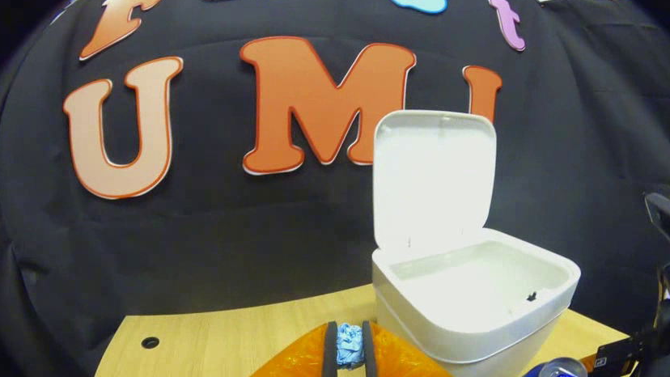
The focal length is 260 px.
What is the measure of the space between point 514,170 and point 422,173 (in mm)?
700

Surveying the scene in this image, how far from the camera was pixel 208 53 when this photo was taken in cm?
40.5

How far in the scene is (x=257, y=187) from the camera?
20.26 inches

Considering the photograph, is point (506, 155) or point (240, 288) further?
point (506, 155)

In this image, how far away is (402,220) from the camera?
1.142ft

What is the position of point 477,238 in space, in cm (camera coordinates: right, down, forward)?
(23.9, 9.1, 38.2)

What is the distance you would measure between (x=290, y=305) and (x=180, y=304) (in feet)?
0.98

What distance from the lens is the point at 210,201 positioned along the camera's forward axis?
1.597 feet

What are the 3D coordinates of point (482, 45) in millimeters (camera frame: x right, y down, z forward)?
(463, -545, 622)

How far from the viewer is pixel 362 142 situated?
22.21 inches

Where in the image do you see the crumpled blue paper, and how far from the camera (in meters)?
(349, 342), 0.116 meters

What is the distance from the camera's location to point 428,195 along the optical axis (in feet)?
1.15

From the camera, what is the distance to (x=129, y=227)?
431mm

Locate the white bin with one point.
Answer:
(477,306)

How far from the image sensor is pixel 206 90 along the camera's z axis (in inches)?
16.78

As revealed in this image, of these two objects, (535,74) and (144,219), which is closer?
(144,219)

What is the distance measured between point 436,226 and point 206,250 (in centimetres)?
46.7

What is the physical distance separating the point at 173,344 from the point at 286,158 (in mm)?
571

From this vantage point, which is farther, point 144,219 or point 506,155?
point 506,155
